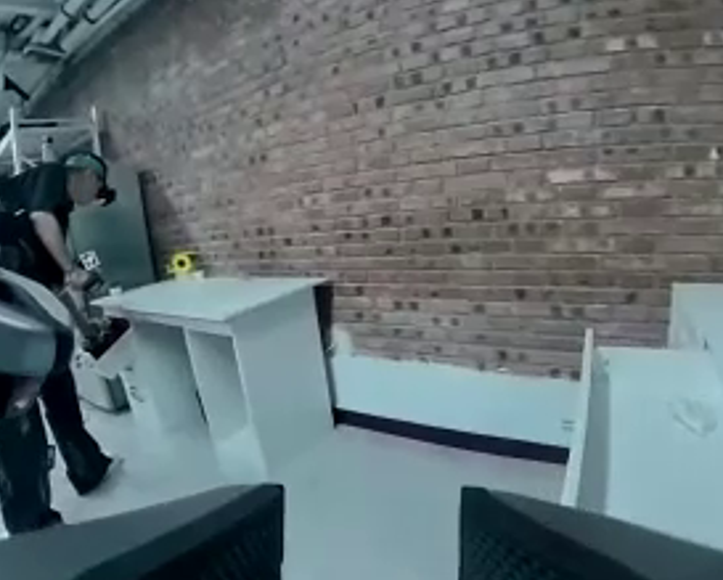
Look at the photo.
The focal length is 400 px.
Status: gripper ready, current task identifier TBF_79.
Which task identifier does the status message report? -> TBF_79
Checking: how far is the spot at 78,467 from the white desk at pixel 223,329? Roughly is fine. -> 1.0 meters.
Along the viewing direction, how far away is the white desk at pixel 223,329? Roughly is fine. -> 1.4 meters.
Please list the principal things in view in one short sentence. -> A person in dark clothing, white furniture, a wall, a small yellow object and two dark gripper fingers are in view.
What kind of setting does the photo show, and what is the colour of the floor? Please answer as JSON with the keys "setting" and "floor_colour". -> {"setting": "indoor room", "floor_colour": "white"}
From the camera, how far is the spot at 552,152? Roughly is fine. -> 1.2 meters.
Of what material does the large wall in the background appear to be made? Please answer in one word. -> Brick
Can you tell how far the red-brown brick wall at pixel 533,86 is from the camera? Roughly is fine. -> 1.2 meters.
